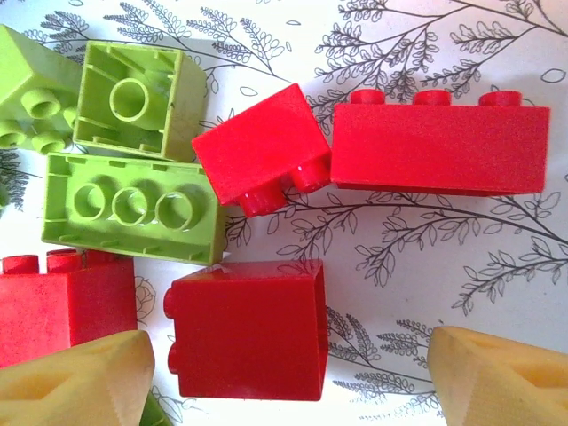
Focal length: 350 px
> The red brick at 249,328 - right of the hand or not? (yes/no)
No.
